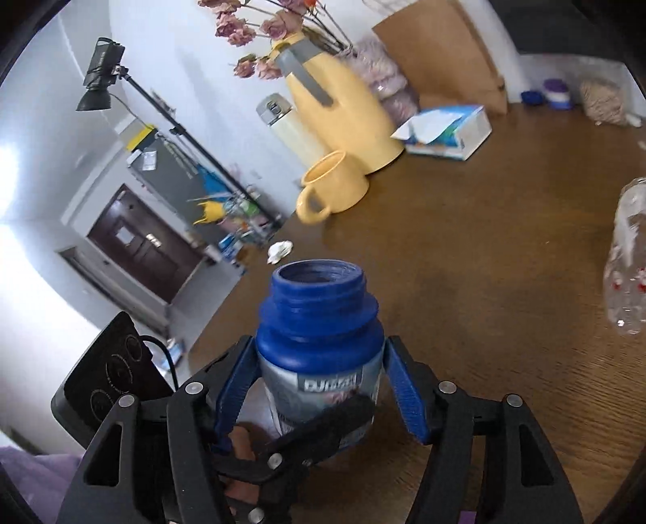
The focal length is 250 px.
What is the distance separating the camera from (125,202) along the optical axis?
2.985m

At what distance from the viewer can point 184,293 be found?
366.8 cm

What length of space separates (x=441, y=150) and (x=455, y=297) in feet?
0.799

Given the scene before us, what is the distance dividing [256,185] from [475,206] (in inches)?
66.32

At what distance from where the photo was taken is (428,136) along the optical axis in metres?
0.281

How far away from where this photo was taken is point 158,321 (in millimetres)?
3117

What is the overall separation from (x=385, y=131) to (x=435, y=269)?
29.2cm

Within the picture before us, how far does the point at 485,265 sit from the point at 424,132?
21.7cm

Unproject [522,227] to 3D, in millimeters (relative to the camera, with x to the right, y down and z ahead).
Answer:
(194, -44, 176)

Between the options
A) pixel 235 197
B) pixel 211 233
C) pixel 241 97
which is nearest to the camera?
pixel 241 97

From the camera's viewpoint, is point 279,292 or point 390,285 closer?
point 279,292

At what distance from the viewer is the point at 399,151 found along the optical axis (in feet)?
1.306

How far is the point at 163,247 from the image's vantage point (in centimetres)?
351.0

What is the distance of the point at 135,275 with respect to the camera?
3.357 m

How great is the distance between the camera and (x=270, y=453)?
0.273ft

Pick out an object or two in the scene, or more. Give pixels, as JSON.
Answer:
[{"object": "clear plastic bottle", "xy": [625, 258]}]

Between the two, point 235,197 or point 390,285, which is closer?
point 390,285

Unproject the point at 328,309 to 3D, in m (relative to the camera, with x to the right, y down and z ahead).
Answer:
(0.003, 0.014, 0.094)
